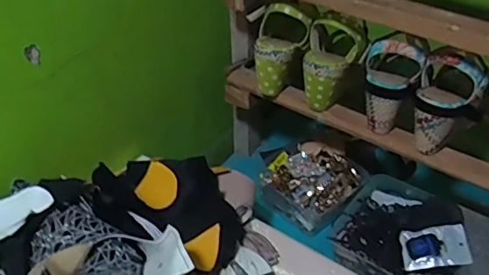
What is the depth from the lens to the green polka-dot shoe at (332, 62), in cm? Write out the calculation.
Edges: (345, 14), (317, 111)
Real size across the view ≈ 15.0 cm
Size in pixels = √((345 - 317)² + (111 - 14)²) = 101 px
Focal length ≈ 520 px
Distance from the camera = focal length · real size / size in pixels = 520 · 15.0 / 101 = 77.2 cm
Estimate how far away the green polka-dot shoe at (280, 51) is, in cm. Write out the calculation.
Edges: (293, 4), (264, 96)
Real size across the view ≈ 15.1 cm
Size in pixels = √((293 - 264)² + (96 - 4)²) = 96 px
Distance from the camera = focal length · real size / size in pixels = 520 · 15.1 / 96 = 81.8 cm
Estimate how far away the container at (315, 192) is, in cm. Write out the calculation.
Edges: (275, 156), (343, 209)
Real size across the view ≈ 16.3 cm
Size in pixels = √((343 - 275)² + (209 - 156)²) = 86 px
Distance from the camera = focal length · real size / size in pixels = 520 · 16.3 / 86 = 98.6 cm
